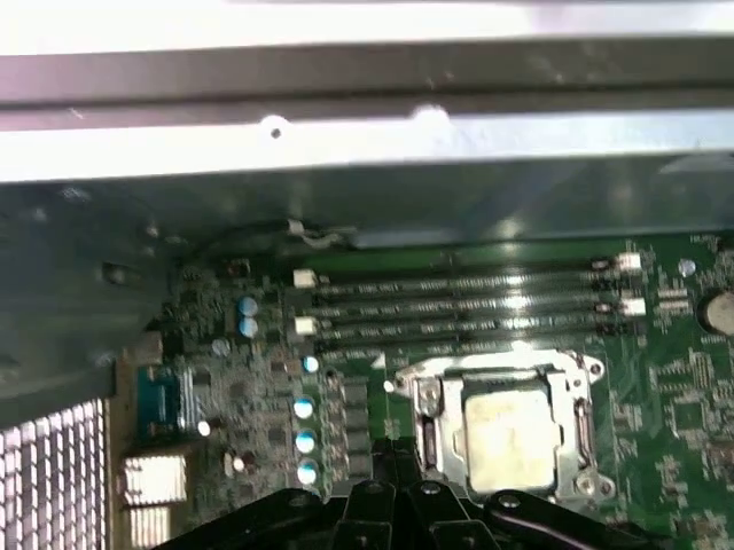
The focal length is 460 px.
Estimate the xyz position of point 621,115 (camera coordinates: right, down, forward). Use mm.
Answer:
(39, -25, 69)

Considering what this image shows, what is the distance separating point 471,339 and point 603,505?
0.100m

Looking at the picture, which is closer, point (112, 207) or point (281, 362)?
point (112, 207)

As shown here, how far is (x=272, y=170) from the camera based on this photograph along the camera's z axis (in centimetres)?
6.7

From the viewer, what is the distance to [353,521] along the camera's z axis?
0.305ft

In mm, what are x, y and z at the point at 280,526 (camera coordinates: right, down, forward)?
(-18, 54, 98)

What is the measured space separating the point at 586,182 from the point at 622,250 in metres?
0.116

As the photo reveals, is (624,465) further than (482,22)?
Yes

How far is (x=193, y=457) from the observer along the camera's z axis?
190mm

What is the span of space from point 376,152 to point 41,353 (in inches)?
3.91

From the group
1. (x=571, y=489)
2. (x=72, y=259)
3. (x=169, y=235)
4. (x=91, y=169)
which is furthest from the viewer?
(x=571, y=489)

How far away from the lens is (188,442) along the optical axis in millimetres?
192

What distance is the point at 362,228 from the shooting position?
18.8cm

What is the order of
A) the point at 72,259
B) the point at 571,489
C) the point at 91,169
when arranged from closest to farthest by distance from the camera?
the point at 91,169 < the point at 72,259 < the point at 571,489

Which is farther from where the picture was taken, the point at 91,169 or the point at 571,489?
the point at 571,489

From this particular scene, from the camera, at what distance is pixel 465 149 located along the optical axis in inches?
2.67

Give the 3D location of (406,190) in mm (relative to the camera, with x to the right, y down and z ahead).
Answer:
(12, -26, 132)

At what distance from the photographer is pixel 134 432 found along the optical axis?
188 millimetres

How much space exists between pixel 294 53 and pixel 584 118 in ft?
0.146

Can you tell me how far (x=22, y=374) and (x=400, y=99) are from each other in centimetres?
11.1

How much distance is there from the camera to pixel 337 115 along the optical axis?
0.219 feet

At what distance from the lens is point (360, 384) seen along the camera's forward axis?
206 mm

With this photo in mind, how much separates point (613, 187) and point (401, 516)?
0.359ft
